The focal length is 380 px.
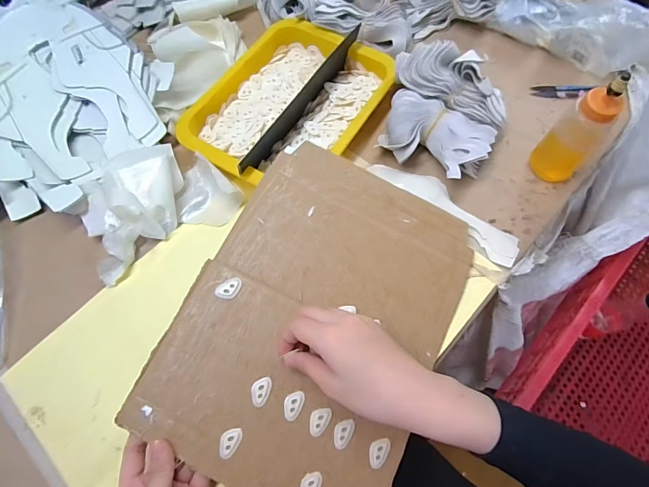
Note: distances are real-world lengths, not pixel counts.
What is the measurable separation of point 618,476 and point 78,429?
1.528 ft

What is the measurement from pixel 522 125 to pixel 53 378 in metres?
0.609

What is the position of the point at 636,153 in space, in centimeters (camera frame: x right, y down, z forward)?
(46.8, -13.5, 56.7)

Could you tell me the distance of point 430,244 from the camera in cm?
40.0

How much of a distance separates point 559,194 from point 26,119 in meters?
0.656

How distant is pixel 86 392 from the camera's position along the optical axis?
1.204 feet

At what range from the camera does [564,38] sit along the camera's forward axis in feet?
1.643

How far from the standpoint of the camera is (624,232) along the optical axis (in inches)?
23.01

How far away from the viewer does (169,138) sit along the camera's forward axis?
0.484 m

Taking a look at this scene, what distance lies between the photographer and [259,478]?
1.057ft

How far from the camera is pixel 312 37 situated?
535 mm

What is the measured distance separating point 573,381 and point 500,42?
0.609 m

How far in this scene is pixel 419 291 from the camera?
38.8 cm

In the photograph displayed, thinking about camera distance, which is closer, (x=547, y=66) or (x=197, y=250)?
(x=197, y=250)

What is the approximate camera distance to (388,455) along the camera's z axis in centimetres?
34.2

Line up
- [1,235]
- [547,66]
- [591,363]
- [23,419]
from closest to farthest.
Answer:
1. [23,419]
2. [1,235]
3. [547,66]
4. [591,363]

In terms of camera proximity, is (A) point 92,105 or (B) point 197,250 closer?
(B) point 197,250

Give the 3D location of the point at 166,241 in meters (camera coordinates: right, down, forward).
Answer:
(-0.183, -0.003, 0.438)

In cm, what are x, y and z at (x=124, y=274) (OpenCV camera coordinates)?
(-22.0, 3.4, 41.7)

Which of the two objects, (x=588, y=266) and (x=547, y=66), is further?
(x=588, y=266)

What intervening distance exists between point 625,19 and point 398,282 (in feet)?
1.533

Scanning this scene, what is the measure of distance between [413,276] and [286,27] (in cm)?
39.2

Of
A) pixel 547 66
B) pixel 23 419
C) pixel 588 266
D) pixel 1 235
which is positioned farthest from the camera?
pixel 588 266
